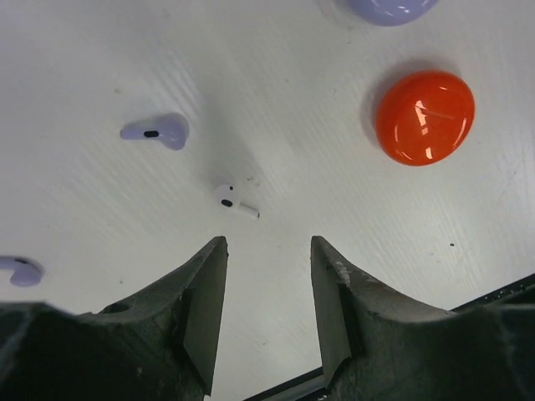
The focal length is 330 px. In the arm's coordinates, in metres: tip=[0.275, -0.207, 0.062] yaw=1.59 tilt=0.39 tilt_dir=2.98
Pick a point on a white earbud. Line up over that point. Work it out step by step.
White earbud: pixel (232, 201)
Where the gripper would land: (261, 191)
Offset right in the image: about -0.018 m
Offset up in the image: about -0.005 m
Image right, in the arm's axes = (cos(yaw), sin(yaw)) = (cos(1.59), sin(1.59)) = (-0.019, 1.000)
Image up, in the arm's axes = (-sin(yaw), cos(yaw)) = (-1.000, -0.019)
Move = offset right * image right + offset up * image up = -0.018 * (-0.019, 1.000) + (-0.005) * (-1.000, -0.019) = (0.005, -0.018) m
Goal = tip + move = (0.275, -0.207) + (0.005, -0.018) = (0.280, -0.225) m
Distance to move = sqrt(0.005^2 + (-0.018)^2) = 0.019 m
Already lined up (within 0.02 m)? 0.019 < 0.02, so yes
